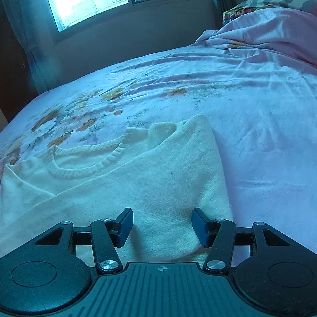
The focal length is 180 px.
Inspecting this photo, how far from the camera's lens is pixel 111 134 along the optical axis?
0.308 meters

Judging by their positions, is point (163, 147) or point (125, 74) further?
point (125, 74)

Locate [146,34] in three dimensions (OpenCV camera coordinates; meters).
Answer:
(-0.110, -1.140, 1.390)

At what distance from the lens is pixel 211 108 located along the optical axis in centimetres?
28.2

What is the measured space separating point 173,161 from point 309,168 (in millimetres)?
166

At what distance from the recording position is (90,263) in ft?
0.406

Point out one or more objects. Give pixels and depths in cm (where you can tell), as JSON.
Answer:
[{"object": "ribbed neckline", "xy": [89, 168], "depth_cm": 24.9}, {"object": "window", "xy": [85, 12]}]

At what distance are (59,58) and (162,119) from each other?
1.859 m

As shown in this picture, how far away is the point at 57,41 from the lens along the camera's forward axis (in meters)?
1.368

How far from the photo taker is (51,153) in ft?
0.997

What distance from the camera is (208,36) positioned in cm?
72.6

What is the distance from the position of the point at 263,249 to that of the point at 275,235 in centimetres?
1.7

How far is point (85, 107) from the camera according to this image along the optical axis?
1.532 feet

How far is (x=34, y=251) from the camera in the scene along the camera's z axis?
0.053m

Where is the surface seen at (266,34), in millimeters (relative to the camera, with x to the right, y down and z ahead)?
(352, -420, 419)

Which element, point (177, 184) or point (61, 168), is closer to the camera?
point (177, 184)

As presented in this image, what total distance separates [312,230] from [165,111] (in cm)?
27.8

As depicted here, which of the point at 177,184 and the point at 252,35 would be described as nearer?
the point at 177,184
